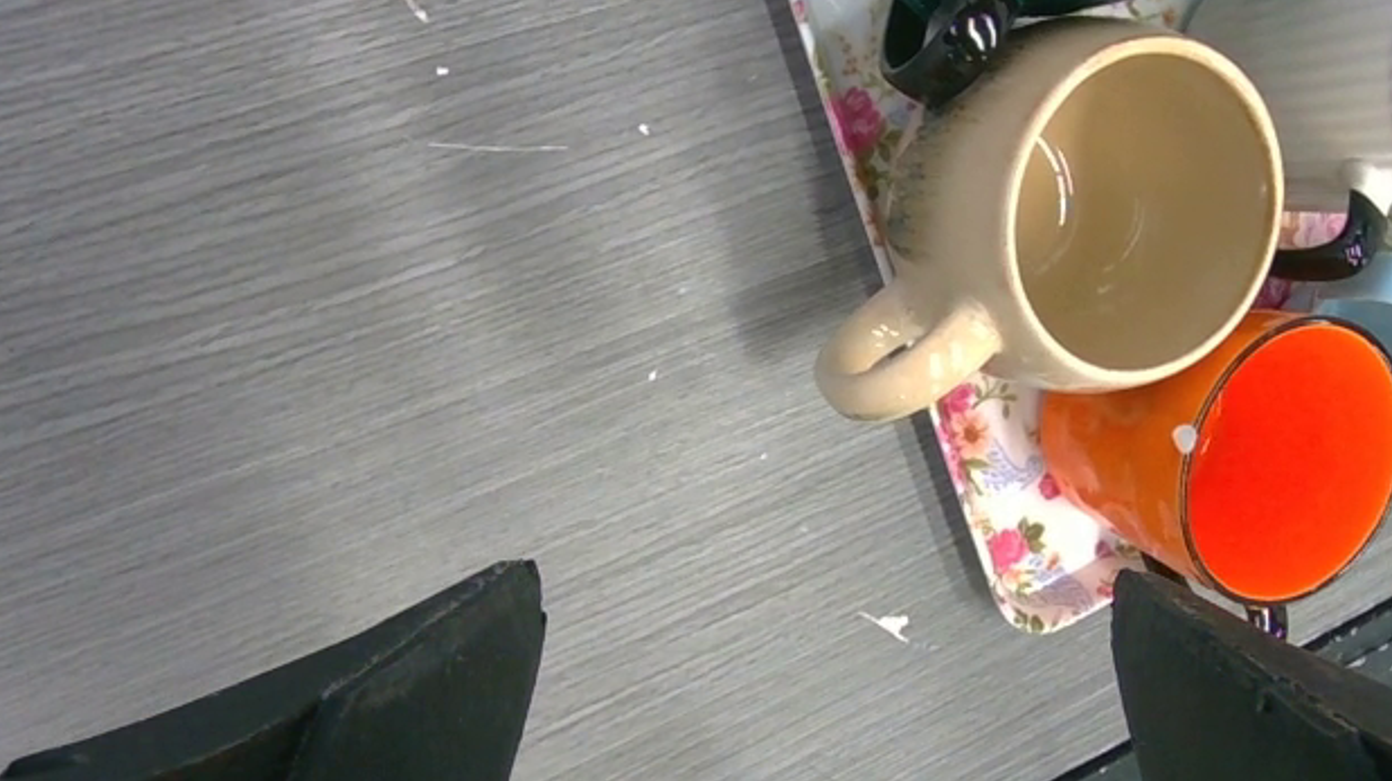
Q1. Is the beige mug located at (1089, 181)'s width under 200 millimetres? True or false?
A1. True.

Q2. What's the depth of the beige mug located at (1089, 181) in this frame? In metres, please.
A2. It's roughly 0.30 metres from the lens.

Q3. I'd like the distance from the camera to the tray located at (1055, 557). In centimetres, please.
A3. I'd say 37 centimetres.

